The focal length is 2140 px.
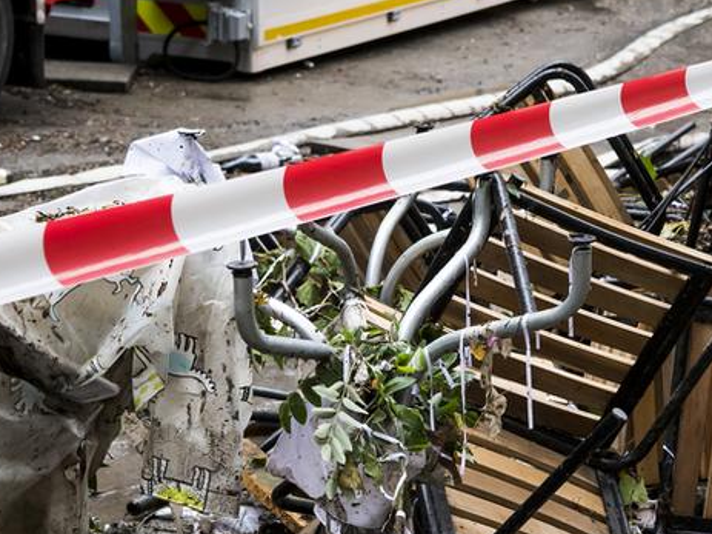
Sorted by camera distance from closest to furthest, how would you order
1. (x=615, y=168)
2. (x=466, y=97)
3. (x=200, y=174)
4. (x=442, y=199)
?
(x=200, y=174)
(x=442, y=199)
(x=615, y=168)
(x=466, y=97)

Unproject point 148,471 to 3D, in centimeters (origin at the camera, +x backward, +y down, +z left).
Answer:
(-430, 40, 41)

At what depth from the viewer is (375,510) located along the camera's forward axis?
3.98m

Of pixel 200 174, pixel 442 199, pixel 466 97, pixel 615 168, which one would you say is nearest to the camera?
pixel 200 174

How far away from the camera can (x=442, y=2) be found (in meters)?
12.8

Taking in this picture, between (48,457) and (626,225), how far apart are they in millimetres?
1509

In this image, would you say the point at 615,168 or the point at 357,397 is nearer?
the point at 357,397

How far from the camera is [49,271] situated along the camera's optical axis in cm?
357

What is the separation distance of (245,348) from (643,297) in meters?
1.12

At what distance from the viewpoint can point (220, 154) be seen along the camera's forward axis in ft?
23.1

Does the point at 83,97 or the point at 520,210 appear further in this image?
the point at 83,97

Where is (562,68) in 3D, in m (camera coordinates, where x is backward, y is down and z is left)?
(-5.36, -0.50, -0.52)

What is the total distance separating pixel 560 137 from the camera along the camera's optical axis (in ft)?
15.0

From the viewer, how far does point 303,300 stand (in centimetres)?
435

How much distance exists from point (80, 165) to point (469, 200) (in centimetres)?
512

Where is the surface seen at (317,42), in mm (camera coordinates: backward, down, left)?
(-11846, -1232, 208)

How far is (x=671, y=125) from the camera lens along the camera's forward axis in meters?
9.77

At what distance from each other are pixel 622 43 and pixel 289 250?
8.39 meters

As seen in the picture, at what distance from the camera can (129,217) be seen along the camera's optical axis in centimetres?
372

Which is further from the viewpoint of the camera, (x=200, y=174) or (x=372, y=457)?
(x=200, y=174)

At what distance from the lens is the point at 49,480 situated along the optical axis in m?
4.37

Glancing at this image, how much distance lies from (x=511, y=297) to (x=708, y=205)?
4.39 feet

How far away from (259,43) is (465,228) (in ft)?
22.7
